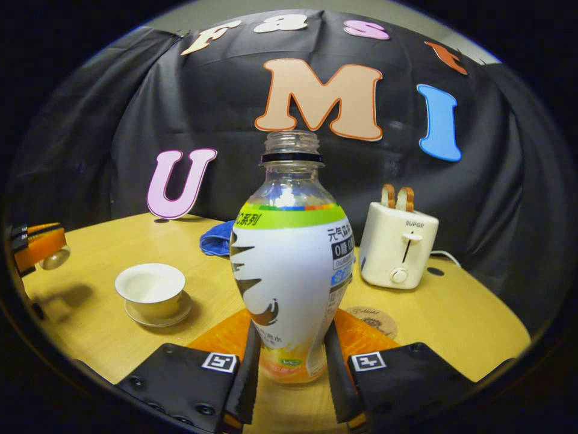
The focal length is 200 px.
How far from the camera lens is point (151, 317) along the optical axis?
158mm

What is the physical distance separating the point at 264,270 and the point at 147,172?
2.583 feet

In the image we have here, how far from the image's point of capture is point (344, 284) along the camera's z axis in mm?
85

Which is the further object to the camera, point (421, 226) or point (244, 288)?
point (421, 226)

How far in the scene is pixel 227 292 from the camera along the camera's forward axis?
28.1 centimetres

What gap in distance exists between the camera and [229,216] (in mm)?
636

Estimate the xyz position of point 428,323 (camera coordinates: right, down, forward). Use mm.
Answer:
(228, 197, 209)

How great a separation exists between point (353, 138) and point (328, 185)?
17.7cm

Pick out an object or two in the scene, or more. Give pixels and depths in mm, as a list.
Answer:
- round coaster (375, 319): 228 mm
- white toaster (397, 244): 306 mm
- uncapped bottle (291, 265): 71 mm
- open teacup (150, 289): 180 mm

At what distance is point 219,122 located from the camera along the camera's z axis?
0.536 m

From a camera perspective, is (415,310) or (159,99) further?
(159,99)

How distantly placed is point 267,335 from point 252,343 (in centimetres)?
1.1

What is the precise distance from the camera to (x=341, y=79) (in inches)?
17.71

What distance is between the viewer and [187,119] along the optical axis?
0.548 metres

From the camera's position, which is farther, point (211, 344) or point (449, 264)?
point (449, 264)

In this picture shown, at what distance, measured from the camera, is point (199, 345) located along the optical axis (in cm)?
7.5

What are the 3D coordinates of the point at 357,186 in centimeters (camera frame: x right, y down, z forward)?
(20.0, -10.2, 53.9)

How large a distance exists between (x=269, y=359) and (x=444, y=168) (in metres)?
0.661
